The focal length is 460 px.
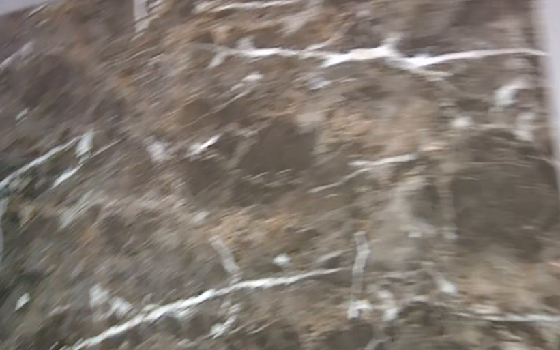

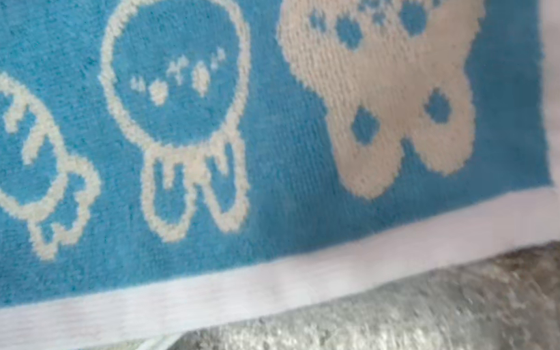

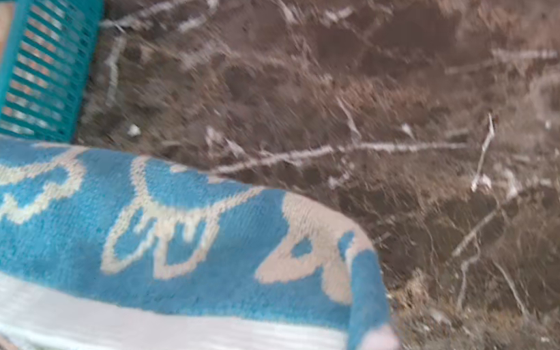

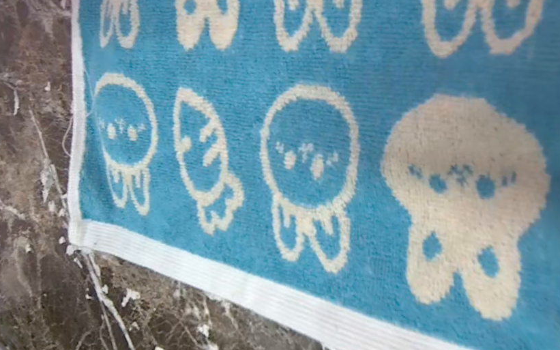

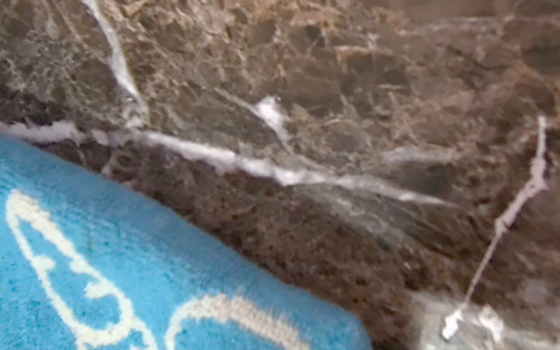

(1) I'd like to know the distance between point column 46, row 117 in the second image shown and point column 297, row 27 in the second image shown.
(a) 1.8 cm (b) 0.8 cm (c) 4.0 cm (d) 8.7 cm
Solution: d
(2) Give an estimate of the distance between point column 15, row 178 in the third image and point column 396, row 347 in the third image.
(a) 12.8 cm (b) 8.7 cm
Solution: a
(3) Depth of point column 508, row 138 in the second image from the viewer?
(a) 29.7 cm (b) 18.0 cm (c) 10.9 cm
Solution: c
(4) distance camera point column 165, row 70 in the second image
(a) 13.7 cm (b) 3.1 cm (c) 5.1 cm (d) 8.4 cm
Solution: a
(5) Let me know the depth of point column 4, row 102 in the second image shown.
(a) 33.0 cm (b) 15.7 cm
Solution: b
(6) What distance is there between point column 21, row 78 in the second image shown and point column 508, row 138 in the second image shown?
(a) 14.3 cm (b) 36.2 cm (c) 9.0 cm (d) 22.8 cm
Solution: a
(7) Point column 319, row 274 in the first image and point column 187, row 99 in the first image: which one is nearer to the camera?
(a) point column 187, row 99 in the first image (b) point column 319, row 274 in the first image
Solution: b
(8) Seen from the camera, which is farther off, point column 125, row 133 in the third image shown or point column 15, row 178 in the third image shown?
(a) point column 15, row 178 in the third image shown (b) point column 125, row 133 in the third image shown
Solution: b
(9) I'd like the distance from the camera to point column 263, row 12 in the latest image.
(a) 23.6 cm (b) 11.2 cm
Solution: b
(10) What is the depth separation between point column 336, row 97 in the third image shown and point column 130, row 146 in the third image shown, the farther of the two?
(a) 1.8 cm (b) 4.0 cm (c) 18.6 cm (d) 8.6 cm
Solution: d
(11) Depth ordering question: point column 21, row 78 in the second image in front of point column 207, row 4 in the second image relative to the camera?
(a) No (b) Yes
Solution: a
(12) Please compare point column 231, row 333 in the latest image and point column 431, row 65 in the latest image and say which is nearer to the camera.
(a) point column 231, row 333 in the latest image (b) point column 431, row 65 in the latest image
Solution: b
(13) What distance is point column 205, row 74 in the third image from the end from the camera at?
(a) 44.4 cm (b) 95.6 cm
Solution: a
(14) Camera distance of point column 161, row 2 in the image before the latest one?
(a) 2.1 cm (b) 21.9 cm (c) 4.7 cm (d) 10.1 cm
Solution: b
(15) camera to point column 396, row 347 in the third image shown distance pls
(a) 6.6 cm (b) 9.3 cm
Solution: b
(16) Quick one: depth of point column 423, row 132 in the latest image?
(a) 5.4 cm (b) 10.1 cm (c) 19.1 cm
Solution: b
